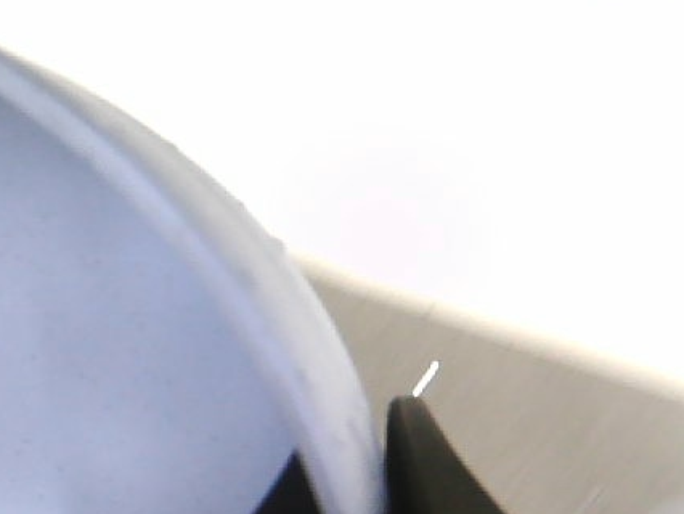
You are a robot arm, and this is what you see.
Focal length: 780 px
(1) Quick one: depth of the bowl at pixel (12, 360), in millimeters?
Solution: ~153 millimeters
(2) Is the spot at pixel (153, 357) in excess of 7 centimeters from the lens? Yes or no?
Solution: Yes
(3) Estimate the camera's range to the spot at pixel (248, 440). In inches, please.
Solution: ~5.4 inches
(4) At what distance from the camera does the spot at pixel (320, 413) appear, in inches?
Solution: ~4.1 inches
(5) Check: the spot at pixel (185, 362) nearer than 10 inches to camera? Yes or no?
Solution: Yes
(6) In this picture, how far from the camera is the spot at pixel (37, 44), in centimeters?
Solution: ~37.3 centimeters
